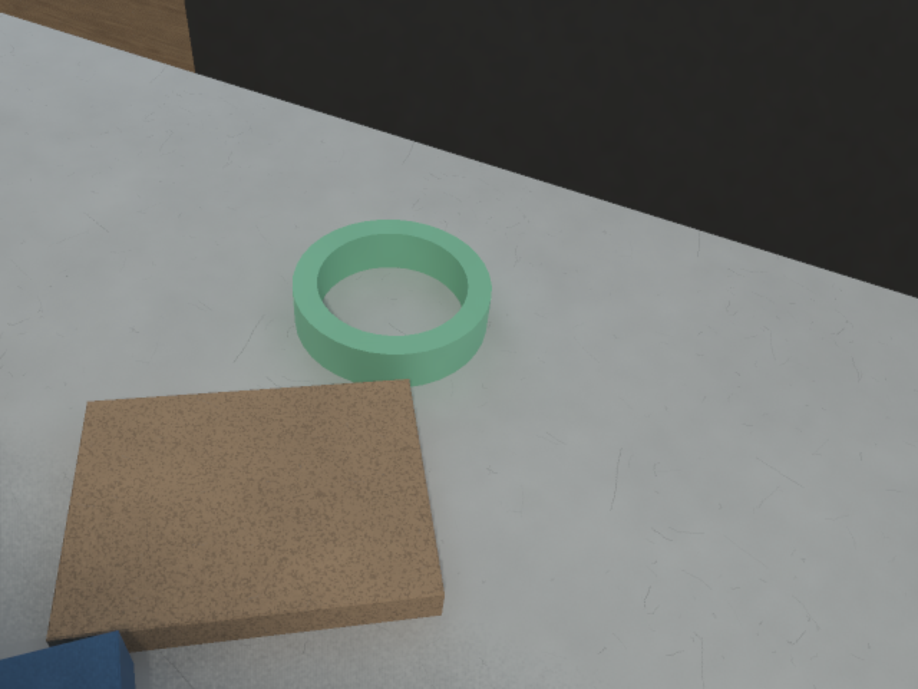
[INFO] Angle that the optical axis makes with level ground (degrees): 46 degrees
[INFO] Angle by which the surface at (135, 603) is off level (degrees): 0 degrees
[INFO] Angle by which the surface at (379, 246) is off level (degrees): 90 degrees
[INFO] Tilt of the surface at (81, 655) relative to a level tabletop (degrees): 0 degrees
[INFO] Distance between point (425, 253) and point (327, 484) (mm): 158mm
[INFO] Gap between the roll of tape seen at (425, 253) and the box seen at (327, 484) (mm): 10mm
